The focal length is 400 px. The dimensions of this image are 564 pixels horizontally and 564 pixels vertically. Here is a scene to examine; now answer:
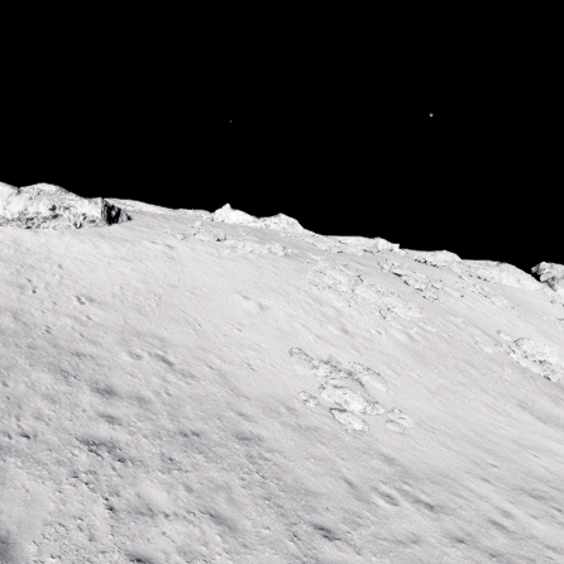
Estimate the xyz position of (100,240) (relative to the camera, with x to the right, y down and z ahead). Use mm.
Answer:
(-11550, -2596, 24738)

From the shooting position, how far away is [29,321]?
44.1 feet

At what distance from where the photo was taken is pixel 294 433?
12697 millimetres

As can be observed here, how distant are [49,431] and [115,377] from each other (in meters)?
3.17

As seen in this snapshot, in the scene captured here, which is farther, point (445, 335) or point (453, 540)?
point (445, 335)

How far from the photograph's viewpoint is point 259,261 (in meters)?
28.7

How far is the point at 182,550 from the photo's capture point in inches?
291

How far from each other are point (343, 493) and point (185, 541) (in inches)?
183

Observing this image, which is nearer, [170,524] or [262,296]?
[170,524]

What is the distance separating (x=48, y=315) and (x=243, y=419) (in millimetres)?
8249

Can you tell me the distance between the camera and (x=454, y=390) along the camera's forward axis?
20.3 m

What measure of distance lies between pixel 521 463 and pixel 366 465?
24.4ft

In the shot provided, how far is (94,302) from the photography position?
16670mm

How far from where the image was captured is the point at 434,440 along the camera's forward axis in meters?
15.4

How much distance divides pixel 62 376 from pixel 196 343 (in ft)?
19.1

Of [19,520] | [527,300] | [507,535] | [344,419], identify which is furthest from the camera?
[527,300]

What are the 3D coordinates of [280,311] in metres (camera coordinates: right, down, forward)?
(-0.18, 1.61, 21.97)

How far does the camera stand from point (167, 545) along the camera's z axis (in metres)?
7.37

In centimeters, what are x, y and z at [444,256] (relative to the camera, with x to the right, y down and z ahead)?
(2252, -366, 5875)

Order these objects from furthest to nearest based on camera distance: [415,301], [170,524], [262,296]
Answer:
1. [415,301]
2. [262,296]
3. [170,524]

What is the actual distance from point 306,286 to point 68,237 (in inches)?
601

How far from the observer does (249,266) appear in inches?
1075

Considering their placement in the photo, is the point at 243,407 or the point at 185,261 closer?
the point at 243,407
